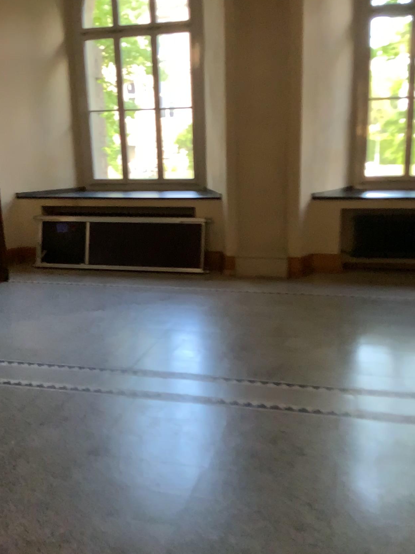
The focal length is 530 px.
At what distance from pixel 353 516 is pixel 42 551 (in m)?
1.21

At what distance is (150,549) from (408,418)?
5.19ft

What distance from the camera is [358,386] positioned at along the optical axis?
10.8ft

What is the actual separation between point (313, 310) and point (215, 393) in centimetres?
184

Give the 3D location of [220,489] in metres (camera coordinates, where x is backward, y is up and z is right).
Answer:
(-2.35, -0.93, 0.06)

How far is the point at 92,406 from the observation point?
123 inches

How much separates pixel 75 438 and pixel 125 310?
218cm

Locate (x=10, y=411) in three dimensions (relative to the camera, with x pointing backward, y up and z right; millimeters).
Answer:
(-3098, -773, -1135)

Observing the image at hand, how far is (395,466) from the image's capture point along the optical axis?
247cm

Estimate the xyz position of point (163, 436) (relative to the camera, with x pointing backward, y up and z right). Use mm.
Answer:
(-2789, -828, -230)

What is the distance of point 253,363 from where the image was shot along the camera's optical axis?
144 inches

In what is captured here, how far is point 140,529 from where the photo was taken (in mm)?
2133

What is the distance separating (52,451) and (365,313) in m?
2.98

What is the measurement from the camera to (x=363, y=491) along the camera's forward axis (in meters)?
2.30

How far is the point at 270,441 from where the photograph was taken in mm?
2709

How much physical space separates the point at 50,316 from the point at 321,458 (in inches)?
119

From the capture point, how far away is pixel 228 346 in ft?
13.1

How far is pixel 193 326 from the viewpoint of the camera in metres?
4.46
